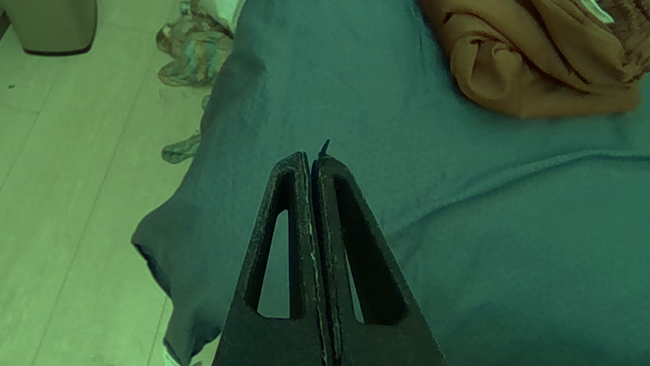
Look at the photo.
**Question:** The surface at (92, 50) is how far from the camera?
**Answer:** 104.7 centimetres

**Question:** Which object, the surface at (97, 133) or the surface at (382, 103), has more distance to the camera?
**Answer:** the surface at (97, 133)

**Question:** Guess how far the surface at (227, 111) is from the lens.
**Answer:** 40.7 centimetres

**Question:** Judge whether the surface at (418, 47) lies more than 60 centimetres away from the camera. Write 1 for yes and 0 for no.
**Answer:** 0

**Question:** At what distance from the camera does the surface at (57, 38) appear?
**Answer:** 97.2 centimetres

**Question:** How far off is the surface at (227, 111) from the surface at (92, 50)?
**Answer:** 81.3 centimetres

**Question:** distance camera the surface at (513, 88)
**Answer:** 43.3 centimetres

